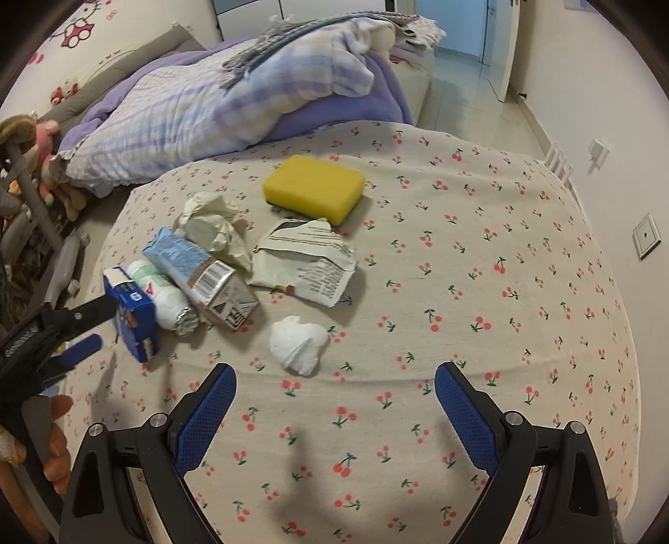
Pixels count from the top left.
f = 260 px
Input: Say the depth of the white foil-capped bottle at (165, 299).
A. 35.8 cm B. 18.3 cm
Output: B
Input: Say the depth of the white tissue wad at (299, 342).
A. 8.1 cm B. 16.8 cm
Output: B
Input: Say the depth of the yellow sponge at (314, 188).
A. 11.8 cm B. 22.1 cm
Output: B
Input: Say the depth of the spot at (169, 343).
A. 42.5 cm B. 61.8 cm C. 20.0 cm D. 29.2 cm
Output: C
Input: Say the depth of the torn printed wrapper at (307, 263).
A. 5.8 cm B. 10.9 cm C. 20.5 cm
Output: C
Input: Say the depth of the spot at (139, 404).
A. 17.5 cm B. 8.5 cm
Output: A
